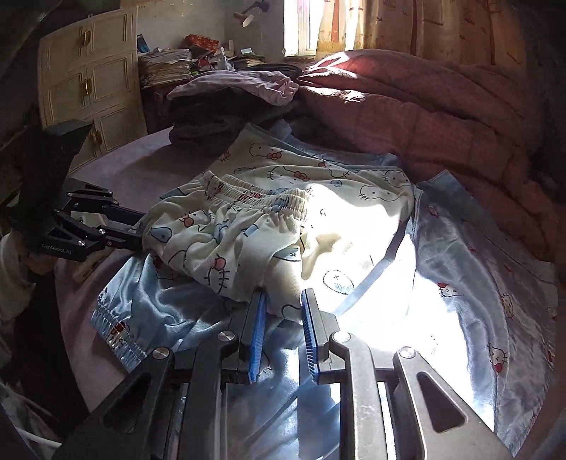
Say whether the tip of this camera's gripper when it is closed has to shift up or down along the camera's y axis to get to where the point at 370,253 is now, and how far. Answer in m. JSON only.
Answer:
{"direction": "up", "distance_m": 0.025}

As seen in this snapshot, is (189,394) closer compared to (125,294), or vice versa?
(189,394)

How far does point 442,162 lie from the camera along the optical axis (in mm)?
285

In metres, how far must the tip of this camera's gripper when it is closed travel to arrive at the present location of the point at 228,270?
0.039

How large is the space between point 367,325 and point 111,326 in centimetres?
17.9

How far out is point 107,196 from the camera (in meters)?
0.198

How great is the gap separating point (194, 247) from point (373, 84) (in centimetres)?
47.5

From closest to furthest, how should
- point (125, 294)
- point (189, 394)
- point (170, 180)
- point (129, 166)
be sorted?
point (189, 394)
point (125, 294)
point (170, 180)
point (129, 166)

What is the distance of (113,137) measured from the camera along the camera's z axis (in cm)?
87.2

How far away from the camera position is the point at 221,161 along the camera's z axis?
0.319 metres

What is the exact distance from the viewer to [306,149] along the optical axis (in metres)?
0.399

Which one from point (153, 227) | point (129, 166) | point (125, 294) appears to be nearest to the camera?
point (125, 294)

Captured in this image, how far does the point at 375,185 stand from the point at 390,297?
6.76 inches

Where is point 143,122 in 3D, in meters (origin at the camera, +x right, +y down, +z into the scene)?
(-0.861, -0.715, 0.989)

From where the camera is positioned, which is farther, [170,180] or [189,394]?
[170,180]

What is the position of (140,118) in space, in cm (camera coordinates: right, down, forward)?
(-86.6, -73.1, 96.0)

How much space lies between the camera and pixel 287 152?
31.3 cm

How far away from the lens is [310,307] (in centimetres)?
9.9

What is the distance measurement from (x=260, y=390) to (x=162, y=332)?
2.88 inches

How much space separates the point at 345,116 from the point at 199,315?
1.352 feet

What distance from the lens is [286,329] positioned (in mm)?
119

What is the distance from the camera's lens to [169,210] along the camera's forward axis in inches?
7.31

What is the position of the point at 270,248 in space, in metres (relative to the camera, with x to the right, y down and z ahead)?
(-0.007, 0.006, 0.121)

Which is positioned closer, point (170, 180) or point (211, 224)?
point (211, 224)

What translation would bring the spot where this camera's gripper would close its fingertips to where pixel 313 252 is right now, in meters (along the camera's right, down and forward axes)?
(0.019, -0.027, 0.012)

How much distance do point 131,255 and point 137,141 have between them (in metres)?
0.645

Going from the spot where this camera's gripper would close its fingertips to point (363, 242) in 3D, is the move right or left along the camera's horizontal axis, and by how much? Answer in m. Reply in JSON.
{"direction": "right", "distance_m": 0.062}
